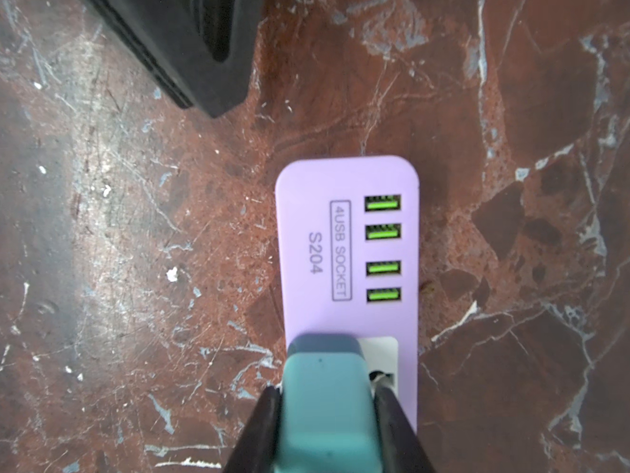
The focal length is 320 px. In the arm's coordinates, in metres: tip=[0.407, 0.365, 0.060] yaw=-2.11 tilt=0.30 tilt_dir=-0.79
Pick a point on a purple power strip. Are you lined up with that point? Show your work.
Purple power strip: at (323, 189)
Spot straight below the gripper: (326, 399)
Gap right in the image ≈ 0.000 m
Gap up in the image ≈ 0.056 m
Image right, in the arm's axes = (cos(yaw), sin(yaw)) = (cos(-2.11), sin(-2.11)) = (-0.513, -0.858)
Image up, in the arm's axes = (-sin(yaw), cos(yaw)) = (0.858, -0.513)
Move = gap right * image right + gap up * image up = 0.000 * (-0.513, -0.858) + 0.056 * (0.858, -0.513) = (0.048, -0.029) m
Goal = tip + move = (0.407, 0.365) + (0.048, -0.029) = (0.455, 0.336) m
Distance to move = sqrt(0.048^2 + (-0.029)^2) = 0.056 m
Lined up (within 0.02 m)? 0.056 >= 0.02, so no
